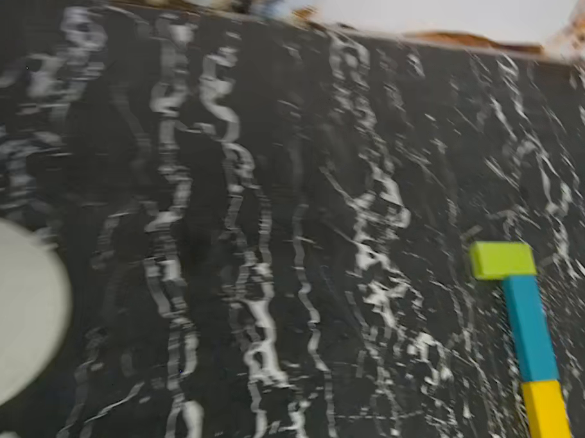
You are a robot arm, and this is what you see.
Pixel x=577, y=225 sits 41.1 centimeters from the camera.
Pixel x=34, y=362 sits 29.8 centimeters from the camera.
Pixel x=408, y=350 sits 33.6 centimeters from the camera.
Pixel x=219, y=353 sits 31.9 centimeters from the camera.
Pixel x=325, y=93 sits 42.5 centimeters from the camera.
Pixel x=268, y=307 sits 33.5 centimeters from the camera.
